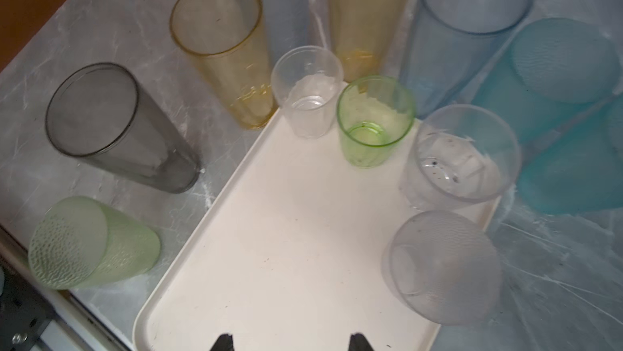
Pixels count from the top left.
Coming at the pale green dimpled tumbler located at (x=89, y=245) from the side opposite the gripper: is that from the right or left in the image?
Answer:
Left
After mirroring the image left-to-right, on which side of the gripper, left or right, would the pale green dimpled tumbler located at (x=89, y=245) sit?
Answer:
Right
